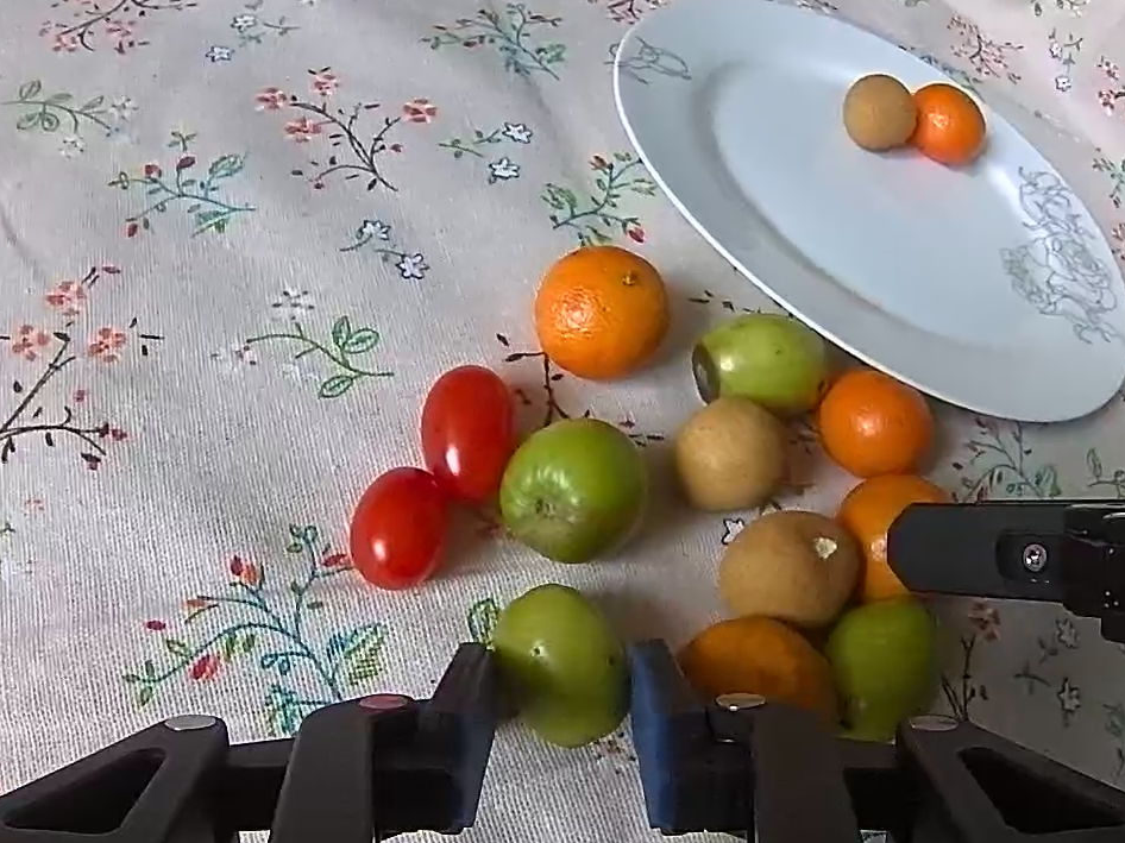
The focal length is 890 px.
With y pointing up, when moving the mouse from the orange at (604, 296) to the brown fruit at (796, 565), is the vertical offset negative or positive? negative
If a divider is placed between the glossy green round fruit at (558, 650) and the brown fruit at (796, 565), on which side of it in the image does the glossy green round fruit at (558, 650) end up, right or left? left
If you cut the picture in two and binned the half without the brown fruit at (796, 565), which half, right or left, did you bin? left
